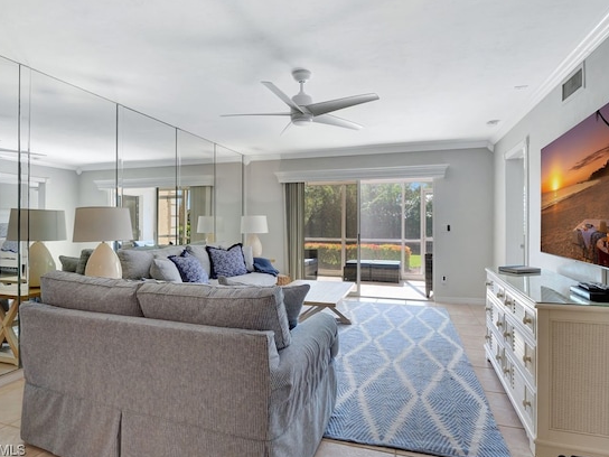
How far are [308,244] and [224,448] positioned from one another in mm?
5552

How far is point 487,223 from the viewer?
541 cm

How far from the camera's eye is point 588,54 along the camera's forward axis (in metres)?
2.42

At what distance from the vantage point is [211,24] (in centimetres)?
221

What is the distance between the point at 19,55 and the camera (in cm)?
268

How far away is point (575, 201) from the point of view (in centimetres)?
230

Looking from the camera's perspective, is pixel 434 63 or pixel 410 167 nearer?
pixel 434 63

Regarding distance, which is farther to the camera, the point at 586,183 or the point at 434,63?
the point at 434,63

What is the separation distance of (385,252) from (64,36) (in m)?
6.43

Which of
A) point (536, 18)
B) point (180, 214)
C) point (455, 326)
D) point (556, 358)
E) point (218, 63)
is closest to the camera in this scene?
point (556, 358)

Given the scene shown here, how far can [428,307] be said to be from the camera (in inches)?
202

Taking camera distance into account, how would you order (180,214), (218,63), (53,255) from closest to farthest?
(218,63) → (53,255) → (180,214)

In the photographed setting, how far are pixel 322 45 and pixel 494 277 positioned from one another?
2250 mm

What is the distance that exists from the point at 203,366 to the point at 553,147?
9.60 ft

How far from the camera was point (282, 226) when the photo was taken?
6.47 metres

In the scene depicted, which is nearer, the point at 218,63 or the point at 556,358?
the point at 556,358

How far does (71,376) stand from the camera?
1.84 meters

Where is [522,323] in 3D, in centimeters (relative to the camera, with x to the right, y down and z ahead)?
(132, 57, 209)

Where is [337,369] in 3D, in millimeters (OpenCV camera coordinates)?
(284, 1200, 2973)

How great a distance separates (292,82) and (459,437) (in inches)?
117

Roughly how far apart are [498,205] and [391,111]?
232 cm

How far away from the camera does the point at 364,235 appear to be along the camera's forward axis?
7.55 m

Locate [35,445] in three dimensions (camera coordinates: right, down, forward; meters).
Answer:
(-1.51, 1.22, 1.97)
